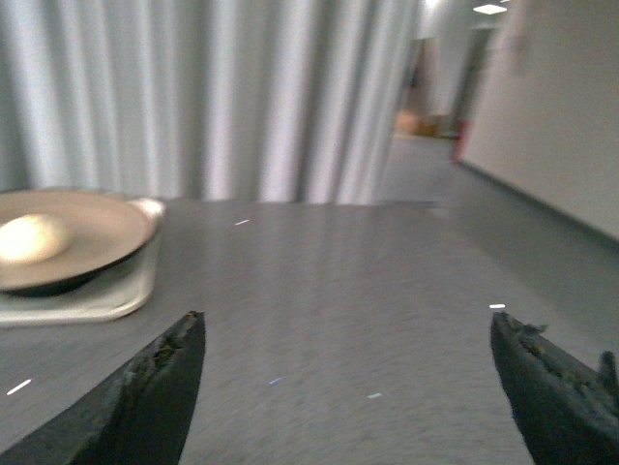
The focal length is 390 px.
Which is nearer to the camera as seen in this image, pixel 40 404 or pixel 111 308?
pixel 40 404

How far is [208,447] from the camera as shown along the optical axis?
0.266 metres

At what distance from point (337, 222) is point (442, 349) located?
321 mm

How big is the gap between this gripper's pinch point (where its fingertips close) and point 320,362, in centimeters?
27.3

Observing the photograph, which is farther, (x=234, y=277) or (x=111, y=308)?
(x=234, y=277)

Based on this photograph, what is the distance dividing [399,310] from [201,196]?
401 millimetres

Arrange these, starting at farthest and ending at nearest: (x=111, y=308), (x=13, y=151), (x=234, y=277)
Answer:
(x=13, y=151) → (x=234, y=277) → (x=111, y=308)

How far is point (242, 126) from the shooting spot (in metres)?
0.640

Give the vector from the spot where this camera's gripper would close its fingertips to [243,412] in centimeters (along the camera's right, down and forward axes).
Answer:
(-5.9, 11.2, 19.5)

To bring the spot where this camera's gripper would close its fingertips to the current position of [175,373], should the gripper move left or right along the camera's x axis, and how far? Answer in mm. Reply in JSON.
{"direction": "left", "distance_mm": 36}

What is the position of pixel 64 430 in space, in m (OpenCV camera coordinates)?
(-0.039, 0.031, 0.061)

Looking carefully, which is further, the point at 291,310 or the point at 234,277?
the point at 234,277

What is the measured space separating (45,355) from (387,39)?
60.1cm

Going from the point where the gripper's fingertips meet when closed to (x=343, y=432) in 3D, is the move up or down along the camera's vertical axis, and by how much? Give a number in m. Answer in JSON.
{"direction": "down", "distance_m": 0.127}

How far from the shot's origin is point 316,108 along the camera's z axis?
0.651m

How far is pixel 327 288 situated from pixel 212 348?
0.168m

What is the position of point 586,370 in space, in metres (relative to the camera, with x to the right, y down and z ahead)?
(0.054, 0.026, 0.075)

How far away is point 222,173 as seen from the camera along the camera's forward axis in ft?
2.155

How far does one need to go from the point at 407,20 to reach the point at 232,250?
0.442m

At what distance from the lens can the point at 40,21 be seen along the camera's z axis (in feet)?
1.592

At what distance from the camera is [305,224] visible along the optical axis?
2.106 ft

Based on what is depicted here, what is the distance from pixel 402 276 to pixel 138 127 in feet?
1.469

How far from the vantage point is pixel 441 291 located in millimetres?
505

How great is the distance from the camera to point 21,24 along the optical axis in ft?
1.579

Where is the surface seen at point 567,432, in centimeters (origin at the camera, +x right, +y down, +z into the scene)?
(4.9, 3.7, 7.3)

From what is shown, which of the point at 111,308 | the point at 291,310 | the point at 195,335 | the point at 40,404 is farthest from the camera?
the point at 291,310

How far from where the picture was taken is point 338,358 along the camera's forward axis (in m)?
0.364
